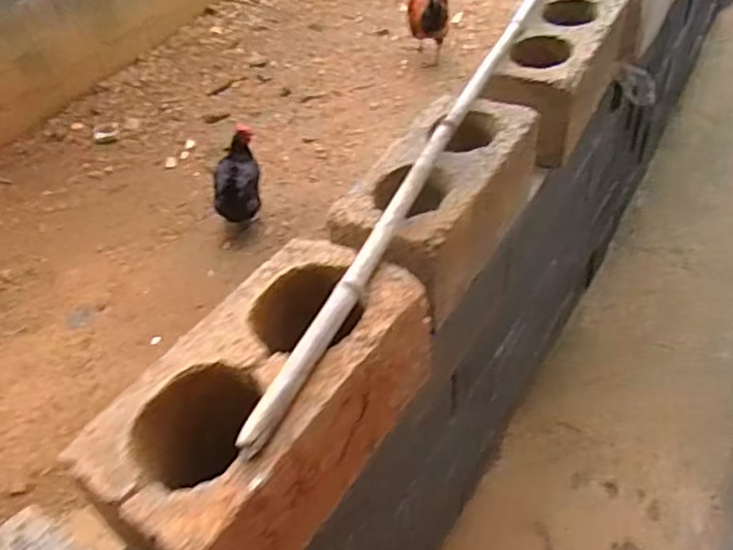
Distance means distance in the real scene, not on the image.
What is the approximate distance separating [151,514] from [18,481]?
1.76 m

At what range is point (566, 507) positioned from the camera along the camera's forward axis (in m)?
1.46

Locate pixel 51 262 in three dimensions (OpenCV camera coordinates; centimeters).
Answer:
(-134.4, -5.2, 260.0)

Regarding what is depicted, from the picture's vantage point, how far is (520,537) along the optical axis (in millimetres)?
1406

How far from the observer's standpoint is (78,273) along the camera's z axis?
2546mm

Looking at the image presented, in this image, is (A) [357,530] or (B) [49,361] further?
(B) [49,361]

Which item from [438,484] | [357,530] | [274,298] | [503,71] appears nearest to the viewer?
[274,298]

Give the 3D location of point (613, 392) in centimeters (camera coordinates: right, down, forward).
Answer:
(66.2, 31.7, 168.2)

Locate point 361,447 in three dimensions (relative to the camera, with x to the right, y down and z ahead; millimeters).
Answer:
(-6, 191, 675)

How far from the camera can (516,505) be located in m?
1.46

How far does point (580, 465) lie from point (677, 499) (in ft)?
0.74

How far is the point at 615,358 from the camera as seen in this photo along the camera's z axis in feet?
5.75

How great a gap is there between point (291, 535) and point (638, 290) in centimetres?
165.5

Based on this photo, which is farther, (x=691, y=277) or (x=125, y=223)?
(x=125, y=223)

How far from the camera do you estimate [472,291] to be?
0.93 metres

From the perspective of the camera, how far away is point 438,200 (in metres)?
0.83

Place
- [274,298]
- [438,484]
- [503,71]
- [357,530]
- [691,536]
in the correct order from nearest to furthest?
[274,298] → [357,530] → [503,71] → [438,484] → [691,536]

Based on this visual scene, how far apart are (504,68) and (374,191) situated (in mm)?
347

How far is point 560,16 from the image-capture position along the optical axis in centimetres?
116.6

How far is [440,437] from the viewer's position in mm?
1075

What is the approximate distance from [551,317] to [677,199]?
87.6 centimetres

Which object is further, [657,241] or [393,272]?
[657,241]

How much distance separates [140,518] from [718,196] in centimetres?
227.3
